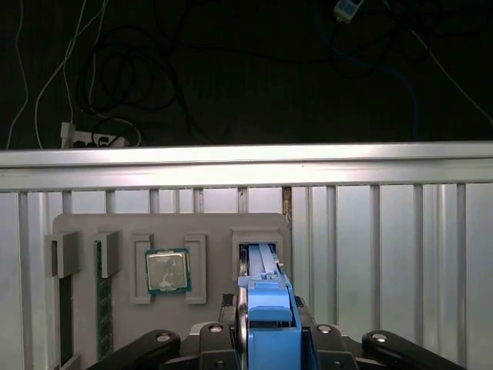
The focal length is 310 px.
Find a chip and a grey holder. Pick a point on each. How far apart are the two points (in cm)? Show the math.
Chip: at (168, 271), depth ≈ 25.6 cm
Grey holder: at (216, 232), depth ≈ 26.8 cm
Gap in the image plane ≈ 5.0 cm
Depth gap = 26.8 - 25.6 = 1.2 cm
Straight-line distance = √(gap in the image plane² + depth gap²) = √(5.0² + 1.2²) = 5.1 cm
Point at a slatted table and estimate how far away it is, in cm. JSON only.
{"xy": [385, 246], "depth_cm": 27.8}
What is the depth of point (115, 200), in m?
0.275
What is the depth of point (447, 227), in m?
0.277
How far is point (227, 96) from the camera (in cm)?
110.5
